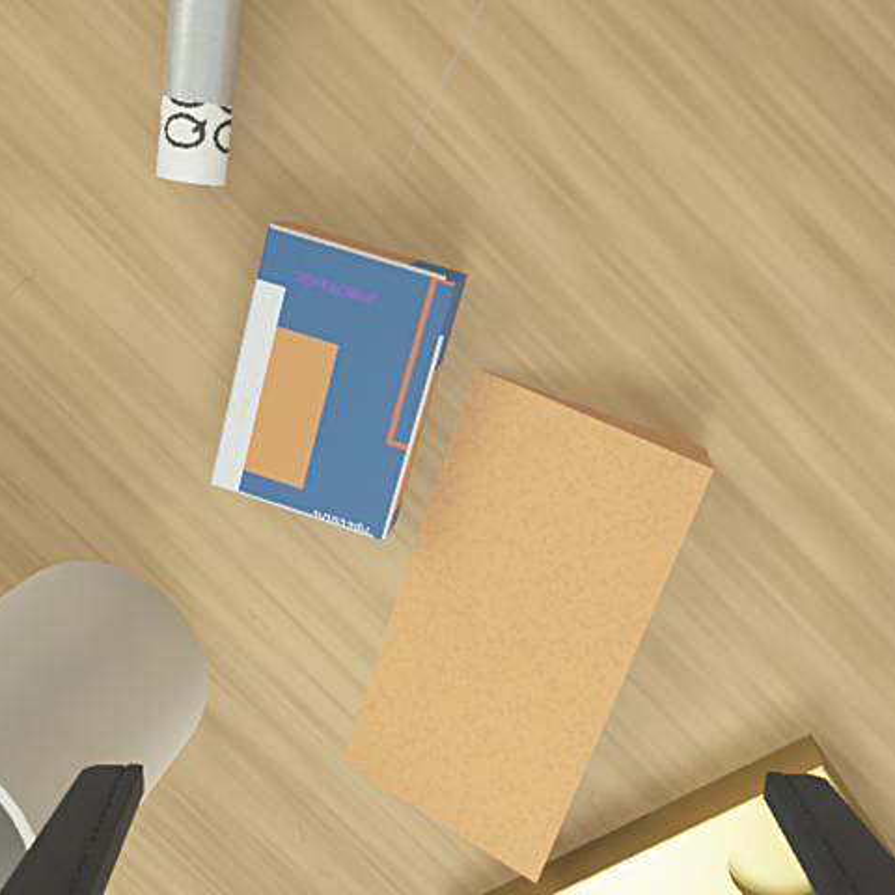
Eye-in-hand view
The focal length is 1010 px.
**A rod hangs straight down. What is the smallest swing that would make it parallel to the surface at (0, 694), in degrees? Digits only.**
0

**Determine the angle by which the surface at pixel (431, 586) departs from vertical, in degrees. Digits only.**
72

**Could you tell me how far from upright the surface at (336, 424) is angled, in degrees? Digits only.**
90

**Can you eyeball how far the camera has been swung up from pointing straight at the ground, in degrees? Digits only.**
17

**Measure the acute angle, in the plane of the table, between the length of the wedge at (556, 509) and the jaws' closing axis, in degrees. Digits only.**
74

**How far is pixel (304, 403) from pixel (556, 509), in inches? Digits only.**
3

